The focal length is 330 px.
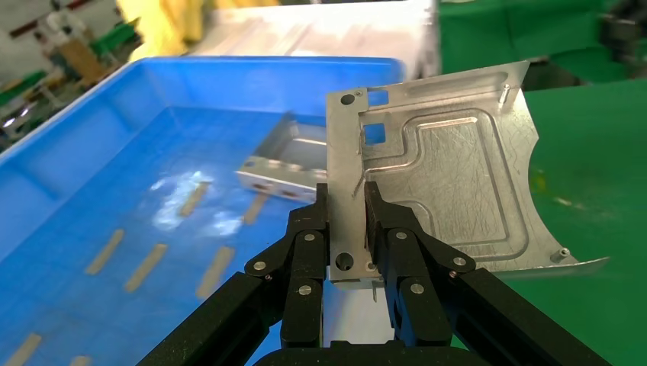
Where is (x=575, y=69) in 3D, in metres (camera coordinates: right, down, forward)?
(0.961, -0.450, 1.257)

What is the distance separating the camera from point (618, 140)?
0.58 m

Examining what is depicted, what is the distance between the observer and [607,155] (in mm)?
565

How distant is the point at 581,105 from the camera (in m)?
0.66

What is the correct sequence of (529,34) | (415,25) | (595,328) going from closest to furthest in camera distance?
1. (595,328)
2. (415,25)
3. (529,34)

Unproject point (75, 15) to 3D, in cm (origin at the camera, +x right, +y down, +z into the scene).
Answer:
(-215.2, -148.9, 285.0)

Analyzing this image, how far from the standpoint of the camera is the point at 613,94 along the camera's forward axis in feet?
2.15

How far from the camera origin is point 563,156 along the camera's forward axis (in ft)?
1.94

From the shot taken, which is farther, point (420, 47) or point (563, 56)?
point (563, 56)

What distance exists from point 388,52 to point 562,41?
1069 mm

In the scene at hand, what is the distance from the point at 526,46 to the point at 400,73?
1167 mm

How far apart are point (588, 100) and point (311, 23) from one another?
22.75 inches

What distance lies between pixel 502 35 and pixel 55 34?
133.87 inches

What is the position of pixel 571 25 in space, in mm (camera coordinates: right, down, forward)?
(855, -559, 1136)

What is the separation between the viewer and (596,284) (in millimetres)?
436

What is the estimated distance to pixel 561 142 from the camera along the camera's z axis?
61.5 centimetres

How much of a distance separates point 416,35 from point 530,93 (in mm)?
399

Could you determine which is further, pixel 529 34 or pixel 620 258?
pixel 529 34

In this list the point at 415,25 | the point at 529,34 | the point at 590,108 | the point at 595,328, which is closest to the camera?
the point at 595,328

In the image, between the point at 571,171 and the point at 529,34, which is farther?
the point at 529,34

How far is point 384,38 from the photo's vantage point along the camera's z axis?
1.727 ft

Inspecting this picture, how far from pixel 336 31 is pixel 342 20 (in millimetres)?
44

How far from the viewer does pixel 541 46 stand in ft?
3.93
